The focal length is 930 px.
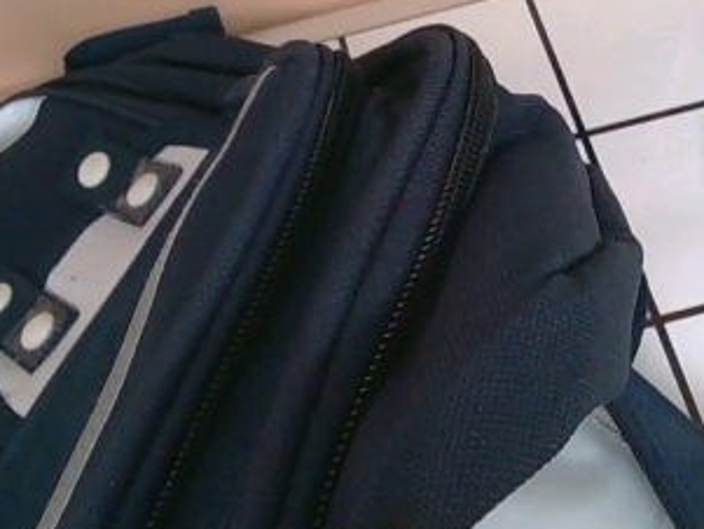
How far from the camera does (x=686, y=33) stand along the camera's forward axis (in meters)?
0.448

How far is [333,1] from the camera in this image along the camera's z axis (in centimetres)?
51.0

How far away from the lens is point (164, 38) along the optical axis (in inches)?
19.66

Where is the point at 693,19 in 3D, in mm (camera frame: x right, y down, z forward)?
(171, -122, 452)

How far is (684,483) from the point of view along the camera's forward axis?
0.314 meters

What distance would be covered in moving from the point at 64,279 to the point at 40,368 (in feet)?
0.119

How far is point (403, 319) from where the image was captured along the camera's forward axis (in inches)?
4.80

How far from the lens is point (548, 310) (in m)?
0.105

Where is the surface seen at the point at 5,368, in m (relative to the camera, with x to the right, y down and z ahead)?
(-0.124, 0.037, 0.340)

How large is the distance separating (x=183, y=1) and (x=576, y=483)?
321 millimetres

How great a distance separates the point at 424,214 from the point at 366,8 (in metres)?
0.398

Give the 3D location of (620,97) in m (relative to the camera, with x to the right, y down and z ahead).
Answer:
(0.130, -0.080, 0.437)

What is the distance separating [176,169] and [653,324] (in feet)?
0.670

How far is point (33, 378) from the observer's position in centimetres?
33.5

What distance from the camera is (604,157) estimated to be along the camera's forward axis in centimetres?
42.2

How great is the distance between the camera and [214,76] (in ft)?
1.369
